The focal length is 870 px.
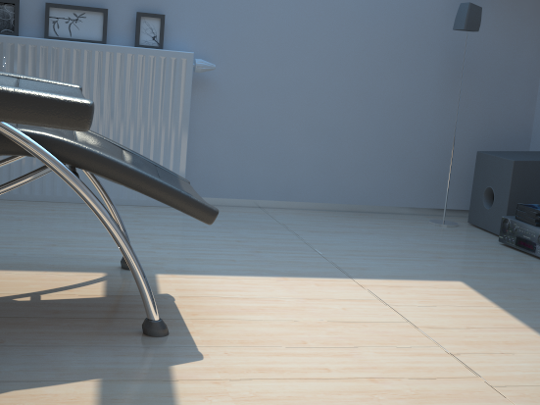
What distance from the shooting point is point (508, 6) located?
16.2 ft

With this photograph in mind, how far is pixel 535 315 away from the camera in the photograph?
9.89ft

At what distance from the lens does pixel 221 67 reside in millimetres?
4595

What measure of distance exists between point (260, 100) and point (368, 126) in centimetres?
64

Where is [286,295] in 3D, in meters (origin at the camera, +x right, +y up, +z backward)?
(0.06, -0.32, -2.99)

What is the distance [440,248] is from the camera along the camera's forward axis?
13.3ft

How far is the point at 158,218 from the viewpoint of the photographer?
13.8 ft

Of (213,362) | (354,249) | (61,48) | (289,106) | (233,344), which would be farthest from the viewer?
(289,106)

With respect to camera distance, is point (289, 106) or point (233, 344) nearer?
point (233, 344)

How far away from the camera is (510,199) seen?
4424 millimetres

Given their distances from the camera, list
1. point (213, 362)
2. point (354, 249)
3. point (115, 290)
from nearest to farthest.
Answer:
1. point (213, 362)
2. point (115, 290)
3. point (354, 249)

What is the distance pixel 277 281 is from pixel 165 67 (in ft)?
5.45

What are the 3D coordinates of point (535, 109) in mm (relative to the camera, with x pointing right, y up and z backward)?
(1550, 542, -5081)

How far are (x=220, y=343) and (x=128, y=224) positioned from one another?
1.68 meters

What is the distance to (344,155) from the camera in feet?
15.9

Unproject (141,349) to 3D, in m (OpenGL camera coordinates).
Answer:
(-0.34, -0.39, -2.31)

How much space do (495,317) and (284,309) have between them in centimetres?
73

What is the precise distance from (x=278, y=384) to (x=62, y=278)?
110cm

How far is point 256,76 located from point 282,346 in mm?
2459

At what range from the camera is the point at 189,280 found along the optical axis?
3070 millimetres

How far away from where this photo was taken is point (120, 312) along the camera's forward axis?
8.62ft

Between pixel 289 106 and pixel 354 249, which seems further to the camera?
pixel 289 106
